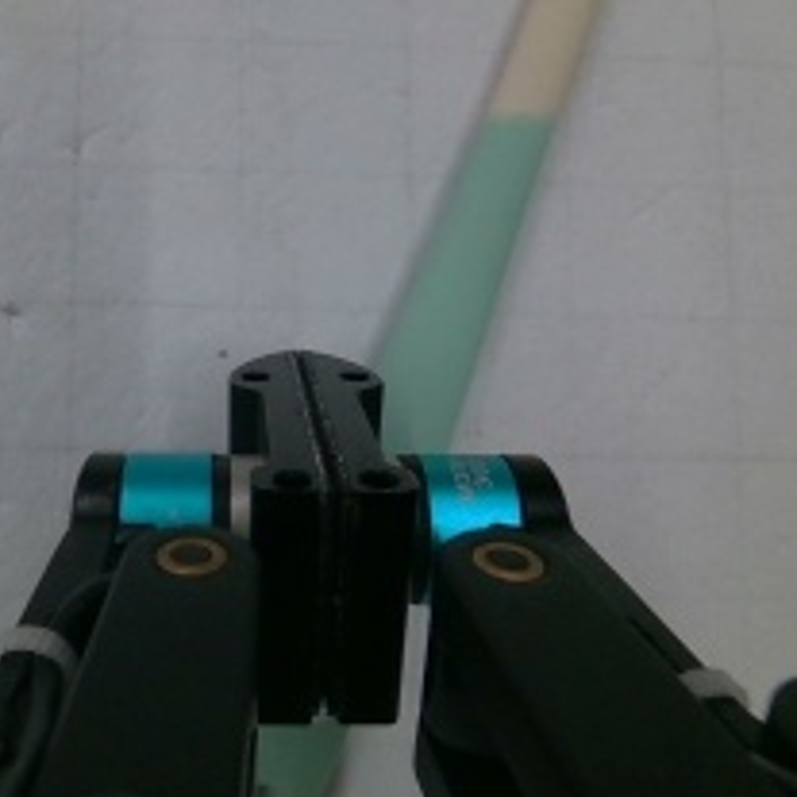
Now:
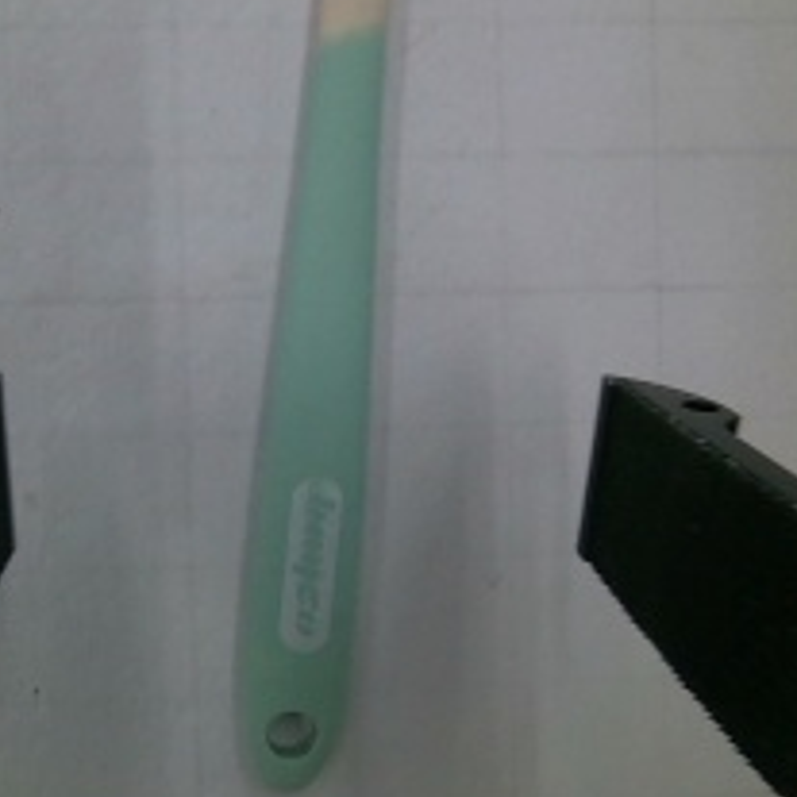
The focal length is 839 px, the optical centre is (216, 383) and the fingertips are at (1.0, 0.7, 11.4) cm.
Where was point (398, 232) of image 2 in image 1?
[631, 394]
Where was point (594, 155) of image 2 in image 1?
out of view
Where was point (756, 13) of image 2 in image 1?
out of view
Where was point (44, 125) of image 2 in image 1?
[277, 269]
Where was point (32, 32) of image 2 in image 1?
[269, 177]
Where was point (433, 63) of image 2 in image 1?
[663, 226]
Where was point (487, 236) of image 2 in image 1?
[719, 401]
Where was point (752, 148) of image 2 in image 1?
out of view
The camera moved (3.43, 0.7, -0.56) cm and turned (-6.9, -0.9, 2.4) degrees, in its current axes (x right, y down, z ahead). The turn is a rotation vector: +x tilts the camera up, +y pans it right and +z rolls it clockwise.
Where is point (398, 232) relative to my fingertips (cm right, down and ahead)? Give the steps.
Same point in image 1: (631, 394)
Lens distortion: small
Without the rotation = (631, 394) rotated by (6.9, 0.9, -2.4) degrees = (648, 274)
Parallax in x = 648 - 398 = 250 px
Pixels from centre = 648 - 216 = 432 px
Depth = (focal length * move right - pixels from centre * move ahead) / parallax = (839 * 3.43 - 432 * (-0.56)) / 250 = (2877.77 - (-241.92)) / 250 = 3119.69 / 250 = 12.5 cm
Right of the camera = (x - centre x) * depth / focal length = (398 - 216) * 12.5 / 839 = 2.7 cm
Down from the camera = (y - centre y) * depth / focal length = (232 - 383) * 12.5 / 839 = -2.2 cm
From the fingertips = (right, down, depth) - fingertips = (2.7, -2.2, 12.5) - (1.0, 0.7, 11.4) = (1.7, -2.9, 1.1) cm
Between the fingers? no
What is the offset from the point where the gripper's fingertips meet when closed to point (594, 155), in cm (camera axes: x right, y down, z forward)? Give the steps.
Same point in image 1: out of view, so can't triangulate
Depth: about 12.4 cm
Right of the camera = (x - centre x) * depth / focal length = (594 - 216) * 12.4 / 839 = 5.6 cm
Down from the camera = (y - centre y) * depth / focal length = (155 - 383) * 12.4 / 839 = -3.4 cm
From the fingertips = (right, down, depth) - fingertips = (5.6, -3.4, 12.4) - (1.0, 0.7, 11.4) = (4.6, -4.1, 1.0) cm
Between the fingers? no
